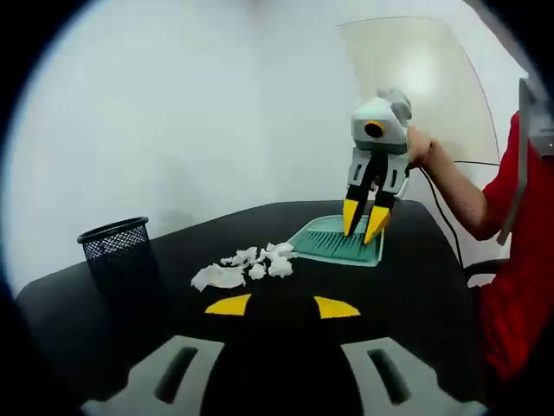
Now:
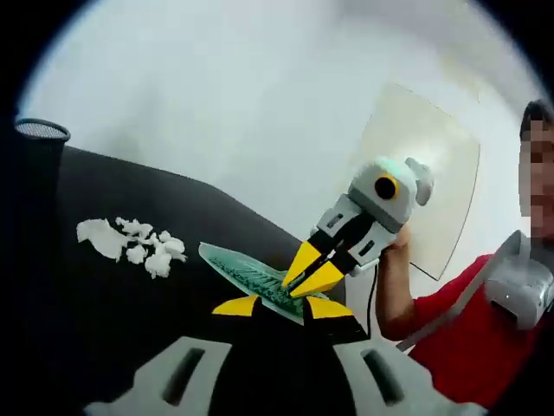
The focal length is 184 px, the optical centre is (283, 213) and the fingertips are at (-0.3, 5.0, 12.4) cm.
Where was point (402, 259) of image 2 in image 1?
[442, 163]
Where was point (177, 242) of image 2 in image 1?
[284, 244]
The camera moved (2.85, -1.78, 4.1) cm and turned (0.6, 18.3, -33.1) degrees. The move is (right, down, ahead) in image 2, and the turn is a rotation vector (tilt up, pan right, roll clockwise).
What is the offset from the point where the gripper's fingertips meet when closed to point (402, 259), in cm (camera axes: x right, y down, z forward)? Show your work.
Same point in image 1: (442, 163)
Lens distortion: too large to triangulate
Depth ≈ 24.1 cm
Right of the camera ≈ 18.9 cm
Down from the camera ≈ 7.4 cm
Offset = (right, down, depth) − fingertips = (18.9, 7.4, 24.1) − (-0.3, 5.0, 12.4) = (19.2, 2.4, 11.7) cm
Between the fingers? no
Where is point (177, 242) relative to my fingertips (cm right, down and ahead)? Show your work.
Same point in image 1: (284, 244)
Lens distortion: too large to triangulate
Depth ≈ 19.1 cm
Right of the camera ≈ -12.5 cm
Down from the camera ≈ 3.5 cm
Offset = (right, down, depth) − fingertips = (-12.5, 3.5, 19.1) − (-0.3, 5.0, 12.4) = (-12.2, -1.5, 6.7) cm
Between the fingers? no
